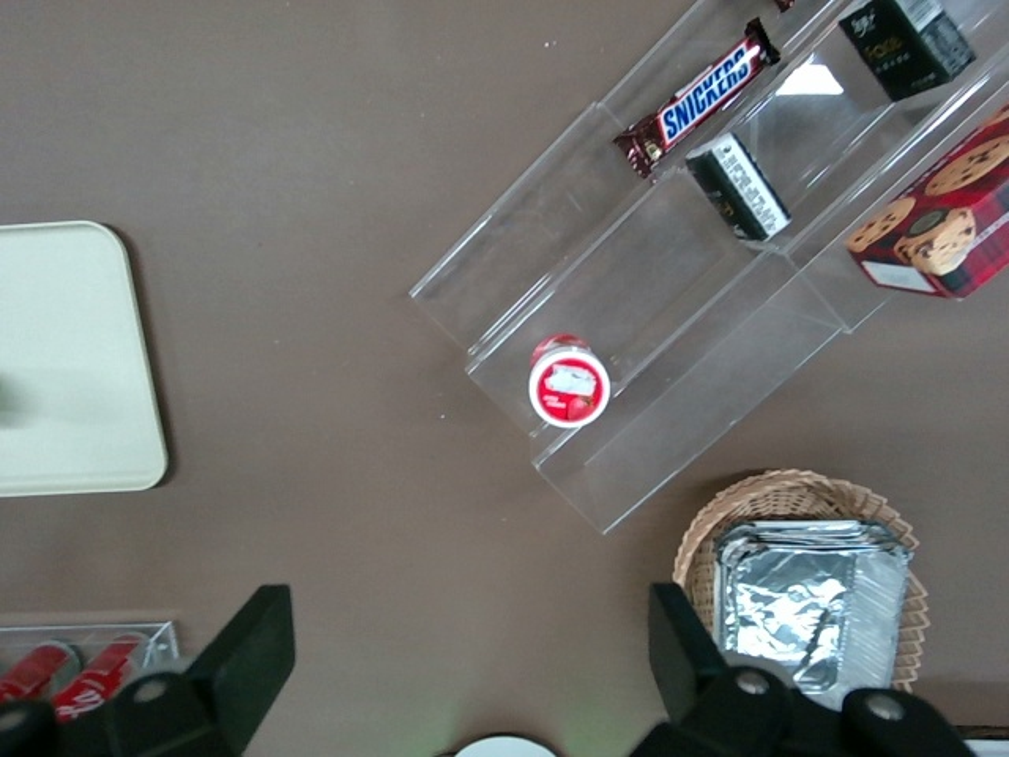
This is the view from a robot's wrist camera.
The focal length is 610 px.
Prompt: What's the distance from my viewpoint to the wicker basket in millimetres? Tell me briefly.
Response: Roughly 579 mm.

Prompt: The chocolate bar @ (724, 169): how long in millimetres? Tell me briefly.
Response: Approximately 76 mm.

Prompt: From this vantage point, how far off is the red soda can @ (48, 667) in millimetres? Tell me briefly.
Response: 628 mm or so.

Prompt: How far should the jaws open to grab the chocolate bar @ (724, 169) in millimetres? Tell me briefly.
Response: The chocolate bar @ (724, 169): about 40 mm.

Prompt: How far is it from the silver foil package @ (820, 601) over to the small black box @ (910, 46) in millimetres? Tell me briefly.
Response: I get 469 mm.

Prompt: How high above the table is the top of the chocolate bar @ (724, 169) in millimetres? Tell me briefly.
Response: It reaches 146 mm.

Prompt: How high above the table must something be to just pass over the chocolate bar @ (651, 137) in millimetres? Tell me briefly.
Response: Its top is 51 mm up.

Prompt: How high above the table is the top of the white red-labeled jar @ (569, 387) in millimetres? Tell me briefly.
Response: Its top is 174 mm up.

